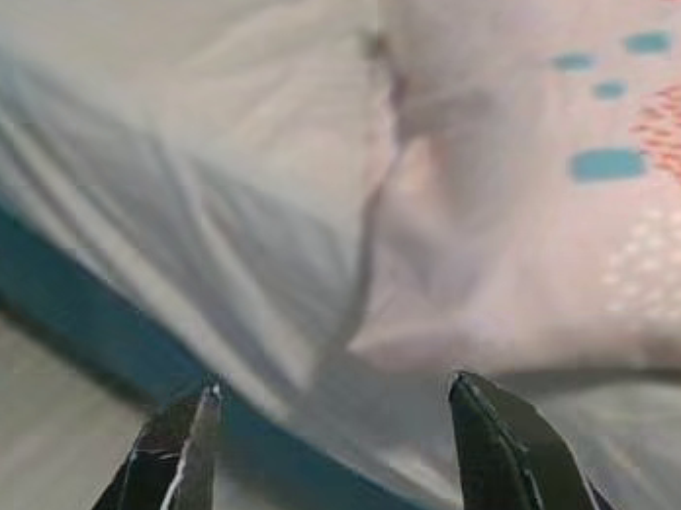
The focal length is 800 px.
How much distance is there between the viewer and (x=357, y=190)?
56.9 cm

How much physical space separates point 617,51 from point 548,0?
3.22 inches

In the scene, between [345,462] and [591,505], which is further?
[345,462]

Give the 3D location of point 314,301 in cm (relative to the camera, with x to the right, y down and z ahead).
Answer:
(-2.0, 3.4, 57.4)

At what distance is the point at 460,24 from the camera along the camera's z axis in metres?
0.589

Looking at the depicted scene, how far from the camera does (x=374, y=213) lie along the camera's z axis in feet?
1.762

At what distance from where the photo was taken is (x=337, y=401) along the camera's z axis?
1.989 feet

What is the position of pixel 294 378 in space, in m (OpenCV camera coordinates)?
(-0.037, 0.096, 0.621)

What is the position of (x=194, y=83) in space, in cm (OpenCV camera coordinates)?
(-11.9, -14.0, 64.7)

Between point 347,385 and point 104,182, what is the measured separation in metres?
0.261

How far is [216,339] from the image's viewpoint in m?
0.659

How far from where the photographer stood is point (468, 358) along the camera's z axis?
0.431 m

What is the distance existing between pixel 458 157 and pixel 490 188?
0.049m

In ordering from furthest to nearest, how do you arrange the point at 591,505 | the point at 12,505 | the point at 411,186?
1. the point at 12,505
2. the point at 411,186
3. the point at 591,505

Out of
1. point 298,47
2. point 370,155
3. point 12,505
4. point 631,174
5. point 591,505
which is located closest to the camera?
point 591,505

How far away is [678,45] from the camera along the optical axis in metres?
0.503

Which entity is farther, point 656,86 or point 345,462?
point 345,462

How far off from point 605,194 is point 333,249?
0.611ft

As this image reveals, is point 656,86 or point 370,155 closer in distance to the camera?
point 656,86

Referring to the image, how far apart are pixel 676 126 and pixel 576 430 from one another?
7.33 inches

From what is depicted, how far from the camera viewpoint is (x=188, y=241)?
2.033 ft

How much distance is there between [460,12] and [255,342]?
11.54 inches

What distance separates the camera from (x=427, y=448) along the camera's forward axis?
57.6 centimetres
